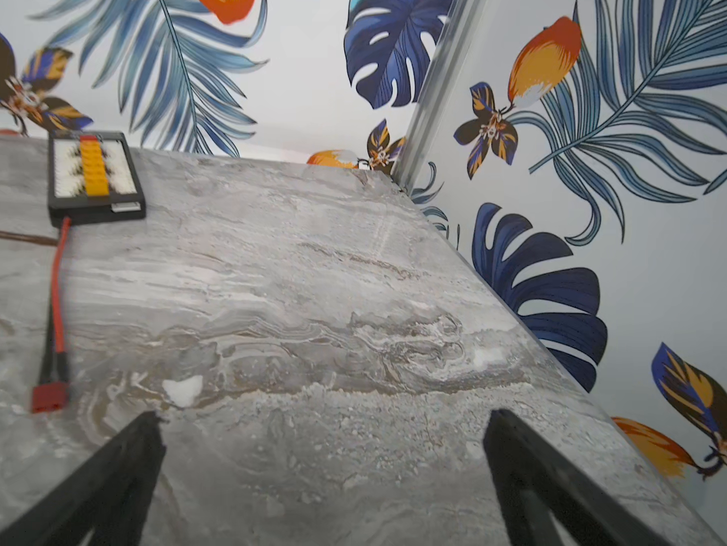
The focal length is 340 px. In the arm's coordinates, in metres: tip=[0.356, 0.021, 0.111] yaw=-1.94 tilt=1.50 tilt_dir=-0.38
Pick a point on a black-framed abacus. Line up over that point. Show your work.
Black-framed abacus: pixel (95, 174)
Spot straight below the gripper: below the picture
Gap right in the picture ~ -0.209 m
Gap up in the picture ~ 0.234 m
Picture right, in the arm's axes = (cos(yaw), sin(yaw)) = (cos(-1.94), sin(-1.94)) = (-0.361, -0.933)
Picture up, in the arm's axes = (-sin(yaw), cos(yaw)) = (0.933, -0.361)
Move = gap right * picture right + gap up * picture up = -0.209 * (-0.361, -0.933) + 0.234 * (0.933, -0.361) = (0.294, 0.111) m
New position = tip + move = (0.356, 0.021) + (0.294, 0.111) = (0.650, 0.132) m
Length of the move = sqrt(0.294**2 + 0.111**2) = 0.314 m
Lined up before the move (within 0.02 m)? 0.314 >= 0.02, so no
